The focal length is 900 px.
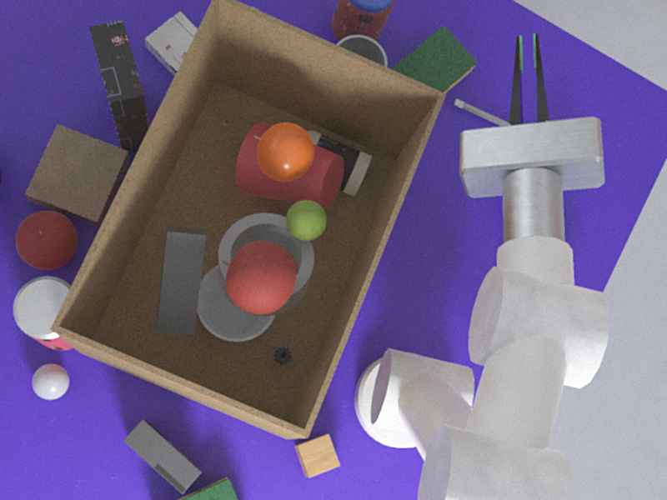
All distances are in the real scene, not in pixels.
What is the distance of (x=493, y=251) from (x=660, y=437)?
1.181 m

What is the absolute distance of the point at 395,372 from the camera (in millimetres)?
940

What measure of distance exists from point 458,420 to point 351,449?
1.083 feet

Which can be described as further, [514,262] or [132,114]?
[132,114]

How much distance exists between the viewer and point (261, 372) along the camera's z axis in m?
1.068

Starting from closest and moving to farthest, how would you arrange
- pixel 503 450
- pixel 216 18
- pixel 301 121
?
pixel 503 450
pixel 216 18
pixel 301 121

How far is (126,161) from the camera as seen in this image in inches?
42.59

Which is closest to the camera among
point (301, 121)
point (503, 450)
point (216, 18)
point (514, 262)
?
point (503, 450)

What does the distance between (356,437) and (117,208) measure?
0.407m

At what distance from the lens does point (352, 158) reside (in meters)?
1.084

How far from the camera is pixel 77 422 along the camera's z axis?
40.55 inches

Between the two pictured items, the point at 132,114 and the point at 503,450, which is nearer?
the point at 503,450

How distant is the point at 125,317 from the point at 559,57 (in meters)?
0.666

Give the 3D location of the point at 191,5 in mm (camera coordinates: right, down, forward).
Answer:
(-182, -314, 1156)

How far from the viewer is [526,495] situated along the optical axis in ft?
2.089

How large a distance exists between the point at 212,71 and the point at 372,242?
0.293 metres

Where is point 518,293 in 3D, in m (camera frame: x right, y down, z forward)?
(0.149, 0.035, 0.725)

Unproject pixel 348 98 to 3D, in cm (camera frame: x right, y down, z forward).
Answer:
(1.7, -17.3, 103.2)

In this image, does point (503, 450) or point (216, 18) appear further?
point (216, 18)

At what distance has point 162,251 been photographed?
108.2 cm

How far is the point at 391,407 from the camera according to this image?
3.073 feet

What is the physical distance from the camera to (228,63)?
1072 millimetres

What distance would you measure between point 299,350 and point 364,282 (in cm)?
22.5
